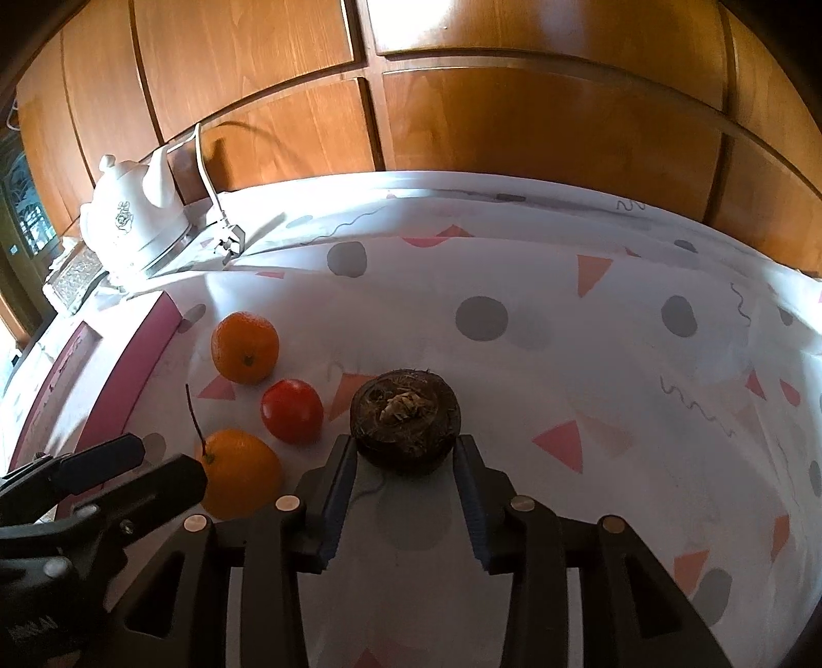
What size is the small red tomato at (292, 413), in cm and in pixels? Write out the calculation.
Physical size ≈ 2.9 cm
Endpoints: (292, 378), (292, 444)
Size in the image = 444 - 378 = 66 px
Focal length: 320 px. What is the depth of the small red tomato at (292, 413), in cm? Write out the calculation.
Distance from the camera = focal length × physical size / size in the image = 320 × 2.9 / 66 = 14.1 cm
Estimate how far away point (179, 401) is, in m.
0.159
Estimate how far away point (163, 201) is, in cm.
28.2
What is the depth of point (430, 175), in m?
0.285
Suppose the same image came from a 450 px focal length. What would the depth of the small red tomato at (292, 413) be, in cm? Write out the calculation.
Distance from the camera = focal length × physical size / size in the image = 450 × 2.9 / 66 = 19.8 cm
